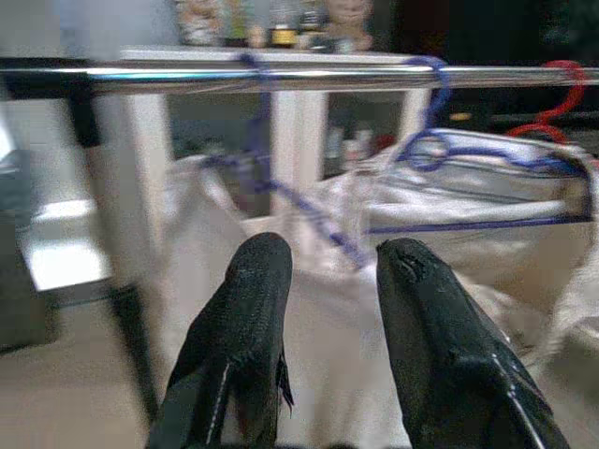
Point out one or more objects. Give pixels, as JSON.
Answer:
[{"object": "rail", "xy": [282, 79]}, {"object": "red hanger", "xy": [568, 100]}, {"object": "blue hanger", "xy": [468, 151]}]

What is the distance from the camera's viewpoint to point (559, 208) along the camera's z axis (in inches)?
13.84

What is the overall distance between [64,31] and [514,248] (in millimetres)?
1046

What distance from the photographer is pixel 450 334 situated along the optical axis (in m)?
0.06

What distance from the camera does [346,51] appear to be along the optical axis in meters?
0.85

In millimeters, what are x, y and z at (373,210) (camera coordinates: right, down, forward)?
(74, -15, 399)

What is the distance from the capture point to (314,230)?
0.39 metres

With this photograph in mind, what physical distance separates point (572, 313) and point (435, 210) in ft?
0.51

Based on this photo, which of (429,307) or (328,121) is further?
(328,121)

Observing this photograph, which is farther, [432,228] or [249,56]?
[432,228]

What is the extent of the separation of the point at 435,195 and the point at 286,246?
328 mm

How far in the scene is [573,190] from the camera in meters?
0.34

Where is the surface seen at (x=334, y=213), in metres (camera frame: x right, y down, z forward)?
(0.031, -0.010, 0.380)

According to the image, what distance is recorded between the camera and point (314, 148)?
899 millimetres

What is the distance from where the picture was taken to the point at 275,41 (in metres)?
0.97

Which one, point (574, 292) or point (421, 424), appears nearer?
point (421, 424)

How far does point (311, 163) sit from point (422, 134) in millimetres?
559

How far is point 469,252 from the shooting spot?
411 mm
